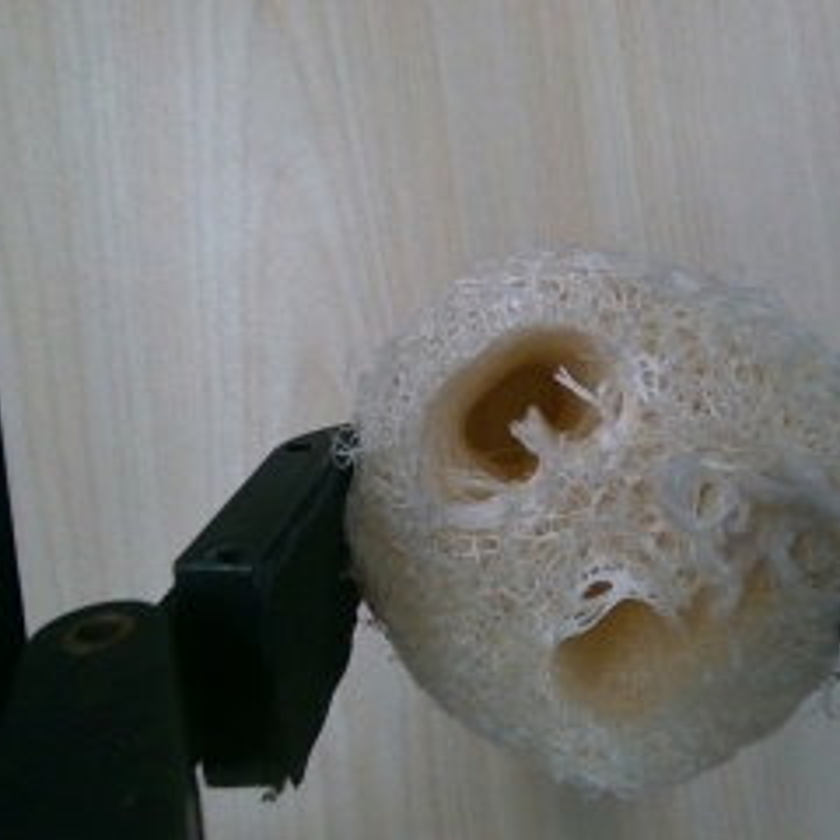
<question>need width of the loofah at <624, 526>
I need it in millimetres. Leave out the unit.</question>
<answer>53</answer>
